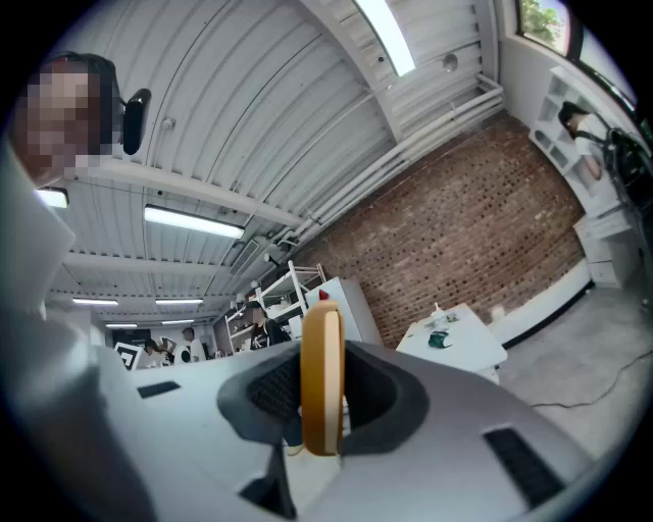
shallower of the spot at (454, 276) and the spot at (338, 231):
spot at (454, 276)
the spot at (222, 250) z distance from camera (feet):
8.9
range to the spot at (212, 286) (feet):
12.7
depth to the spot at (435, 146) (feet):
5.1
